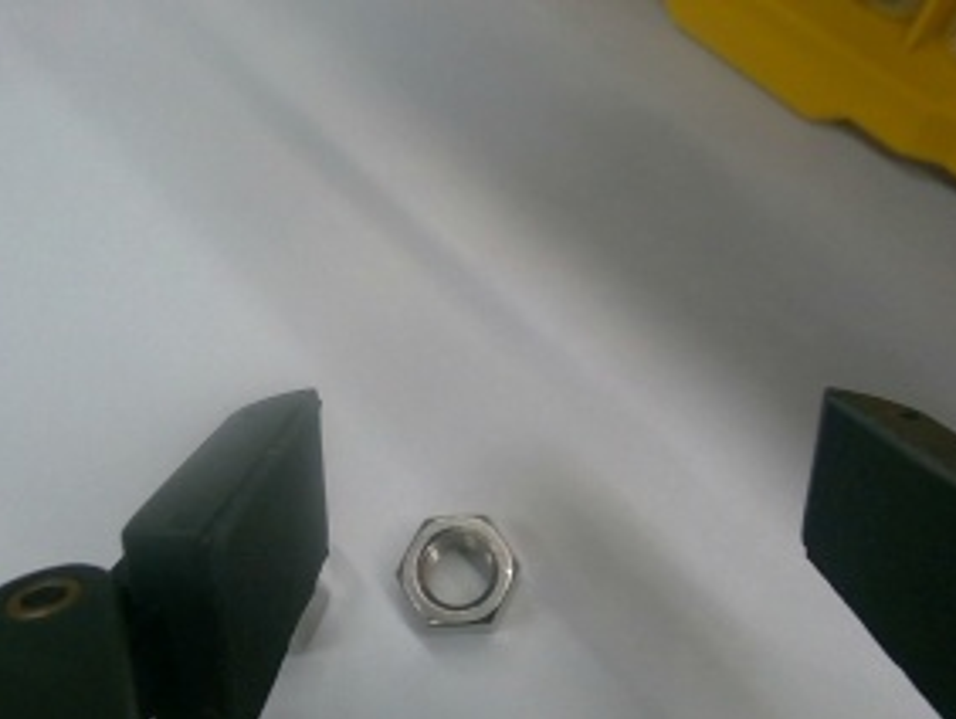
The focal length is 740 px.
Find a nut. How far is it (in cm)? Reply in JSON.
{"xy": [459, 534], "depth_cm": 14.1}
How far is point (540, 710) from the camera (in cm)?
13.8
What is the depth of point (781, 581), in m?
0.15
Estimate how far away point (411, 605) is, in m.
0.15
